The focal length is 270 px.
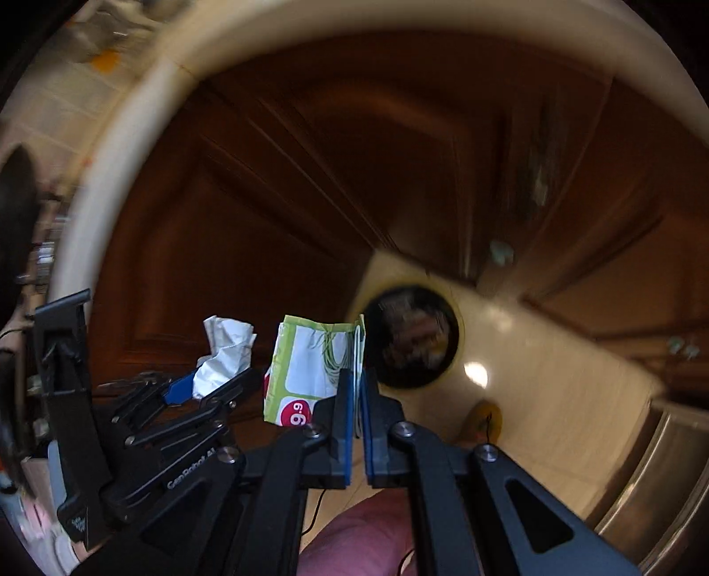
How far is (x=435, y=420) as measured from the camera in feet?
2.278

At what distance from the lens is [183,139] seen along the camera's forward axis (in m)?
0.207

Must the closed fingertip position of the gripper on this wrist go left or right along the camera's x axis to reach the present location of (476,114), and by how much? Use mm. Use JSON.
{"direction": "right", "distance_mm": 77}

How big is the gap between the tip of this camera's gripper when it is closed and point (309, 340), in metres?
0.033

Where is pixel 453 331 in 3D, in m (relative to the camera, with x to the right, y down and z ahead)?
(0.238, 0.067, 0.628)

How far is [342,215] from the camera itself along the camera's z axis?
54.6 centimetres

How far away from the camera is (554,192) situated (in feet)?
0.514

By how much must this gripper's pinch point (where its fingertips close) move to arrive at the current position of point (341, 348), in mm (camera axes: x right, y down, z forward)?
(-8, -14, 9)

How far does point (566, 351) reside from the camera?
0.572 metres

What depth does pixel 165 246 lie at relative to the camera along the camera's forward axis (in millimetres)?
256

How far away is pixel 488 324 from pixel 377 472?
70.5 cm

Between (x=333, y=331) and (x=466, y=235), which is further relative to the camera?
(x=466, y=235)

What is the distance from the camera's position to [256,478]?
0.203 ft

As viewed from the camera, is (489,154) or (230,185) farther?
(230,185)

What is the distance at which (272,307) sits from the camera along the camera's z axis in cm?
49.1

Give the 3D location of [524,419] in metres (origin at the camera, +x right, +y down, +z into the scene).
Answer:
(0.470, 0.321, 0.595)

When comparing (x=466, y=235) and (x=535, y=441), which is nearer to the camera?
(x=466, y=235)

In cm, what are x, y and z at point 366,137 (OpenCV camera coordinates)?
(1.1, -16.5, 23.1)

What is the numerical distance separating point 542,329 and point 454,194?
1.854 feet

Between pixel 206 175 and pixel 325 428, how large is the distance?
12.26 inches

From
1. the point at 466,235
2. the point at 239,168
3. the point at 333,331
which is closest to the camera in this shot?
the point at 333,331

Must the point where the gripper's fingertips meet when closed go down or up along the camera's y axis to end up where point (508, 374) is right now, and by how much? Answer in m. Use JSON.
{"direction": "down", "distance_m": 0.155}

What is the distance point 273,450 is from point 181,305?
0.319m

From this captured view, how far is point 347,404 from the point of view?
9.5 cm

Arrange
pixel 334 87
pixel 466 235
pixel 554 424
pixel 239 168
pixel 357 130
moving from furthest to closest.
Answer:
pixel 554 424
pixel 466 235
pixel 239 168
pixel 357 130
pixel 334 87

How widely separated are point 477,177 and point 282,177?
0.279 m

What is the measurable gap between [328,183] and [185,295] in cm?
28.0
